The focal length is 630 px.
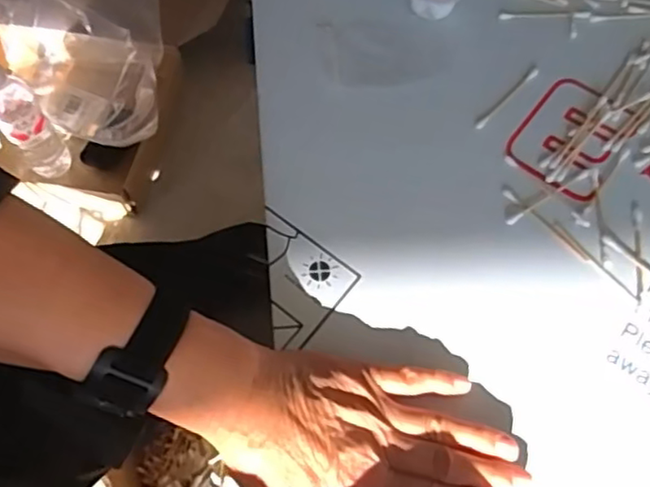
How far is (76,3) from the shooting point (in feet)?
3.188

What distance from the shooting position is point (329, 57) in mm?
490

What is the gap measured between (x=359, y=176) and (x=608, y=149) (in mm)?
178

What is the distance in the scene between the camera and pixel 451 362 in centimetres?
39.4

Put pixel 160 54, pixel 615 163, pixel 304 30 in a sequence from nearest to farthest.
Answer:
pixel 615 163, pixel 304 30, pixel 160 54

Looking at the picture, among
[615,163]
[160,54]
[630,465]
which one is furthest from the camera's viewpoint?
[160,54]

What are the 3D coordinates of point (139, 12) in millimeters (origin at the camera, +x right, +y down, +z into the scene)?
(-302, -377, 989)

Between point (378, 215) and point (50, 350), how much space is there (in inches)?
8.82

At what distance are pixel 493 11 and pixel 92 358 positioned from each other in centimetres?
39.7

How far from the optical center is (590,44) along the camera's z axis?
0.481 meters

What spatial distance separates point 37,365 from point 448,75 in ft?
1.123

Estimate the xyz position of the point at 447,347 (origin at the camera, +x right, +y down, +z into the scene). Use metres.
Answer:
(0.076, 0.063, 0.400)

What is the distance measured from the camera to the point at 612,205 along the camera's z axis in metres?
0.427

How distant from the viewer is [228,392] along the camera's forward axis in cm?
32.9

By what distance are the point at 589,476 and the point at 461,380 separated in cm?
8.5

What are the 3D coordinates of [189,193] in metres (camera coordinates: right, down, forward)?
(-0.210, -0.079, 0.970)

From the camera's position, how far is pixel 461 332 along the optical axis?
15.77 inches

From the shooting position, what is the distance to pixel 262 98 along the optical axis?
0.478 m

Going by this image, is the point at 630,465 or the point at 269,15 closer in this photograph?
the point at 630,465

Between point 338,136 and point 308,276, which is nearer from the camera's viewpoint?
point 308,276

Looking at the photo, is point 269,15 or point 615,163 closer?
point 615,163

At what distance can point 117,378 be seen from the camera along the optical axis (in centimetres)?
31.0

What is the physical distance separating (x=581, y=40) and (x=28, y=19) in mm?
862
